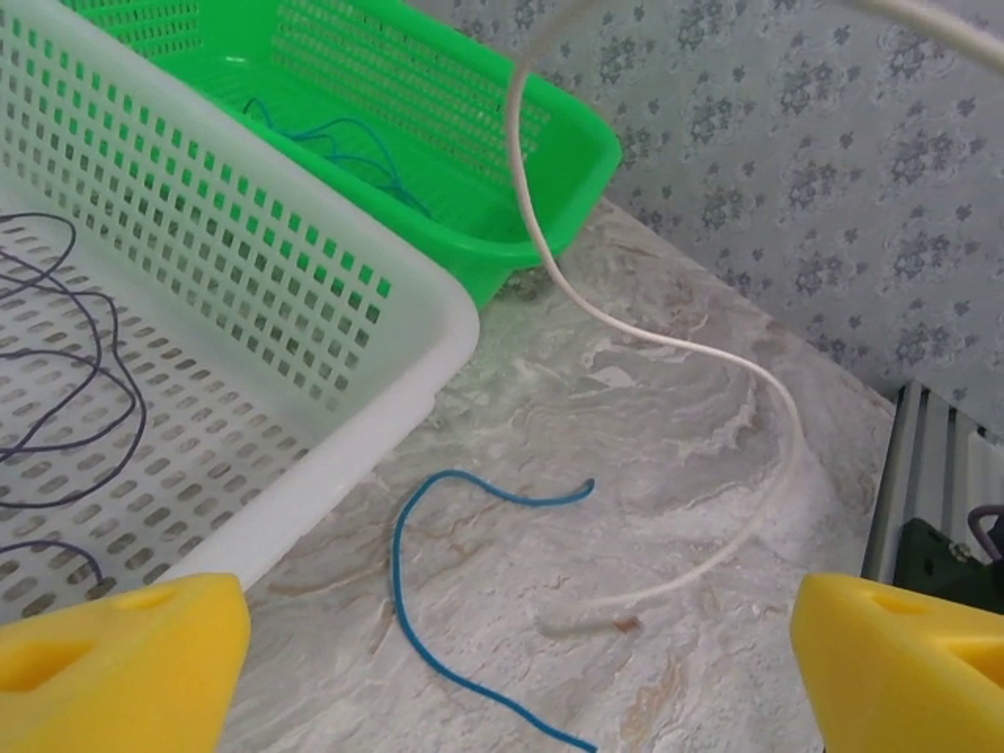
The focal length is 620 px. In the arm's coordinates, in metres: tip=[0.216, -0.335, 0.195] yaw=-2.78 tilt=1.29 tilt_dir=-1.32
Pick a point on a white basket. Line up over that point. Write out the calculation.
White basket: pixel (291, 330)
Going straight down, the gripper lands: below the image
Gap right in the image ≈ -0.069 m
Gap up in the image ≈ 0.186 m
Image right, in the arm's axes = (cos(yaw), sin(yaw)) = (cos(-2.78), sin(-2.78)) = (-0.935, -0.354)
Image up, in the arm's axes = (-sin(yaw), cos(yaw)) = (0.354, -0.935)
Move = gap right · image right + gap up · image up = -0.069 · (-0.935, -0.354) + 0.186 · (0.354, -0.935) = (0.130, -0.149) m
New position = tip + move = (0.216, -0.335) + (0.130, -0.149) = (0.346, -0.484) m
Distance to move = √(0.130² + (-0.149)²) = 0.198 m
Lined up before the move (within 0.02 m)? 0.198 ≥ 0.02, so no
